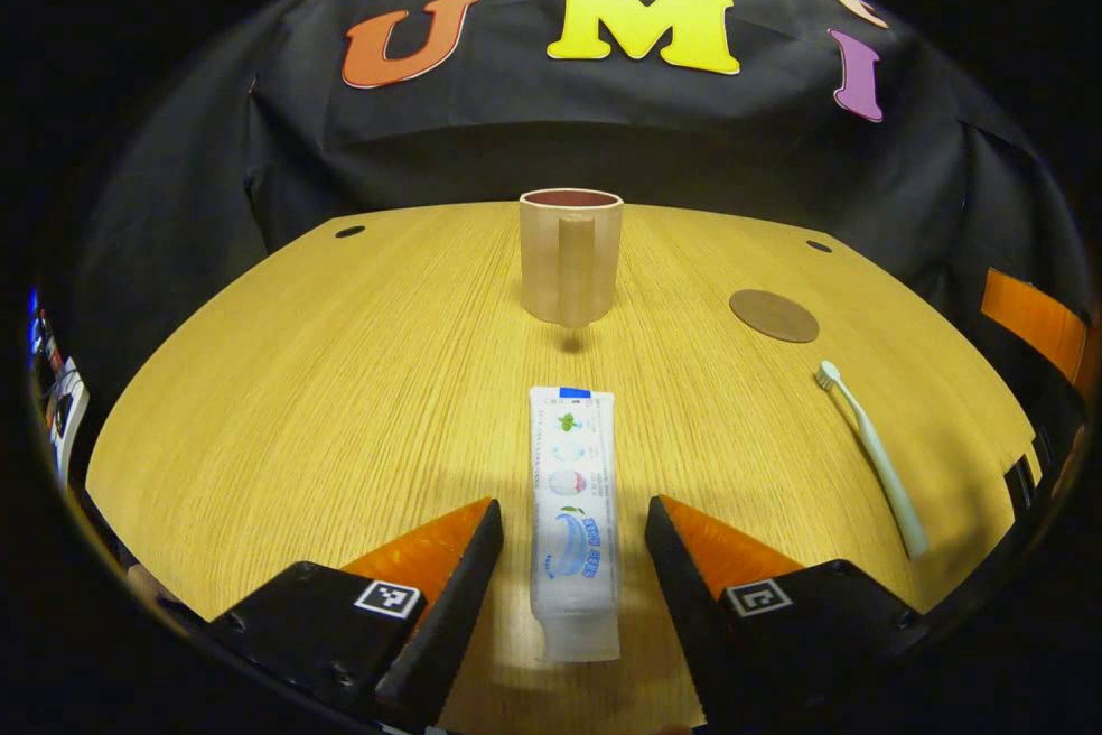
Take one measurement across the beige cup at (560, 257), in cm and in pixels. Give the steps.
Physical size ≈ 6.9 cm
Edges: (519, 252), (617, 264)
Size in the image = sqrt((617 - 519)^2 + (264 - 252)^2) = 99 px
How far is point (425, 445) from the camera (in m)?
0.174
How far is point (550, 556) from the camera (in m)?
0.125
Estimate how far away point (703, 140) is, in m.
0.479
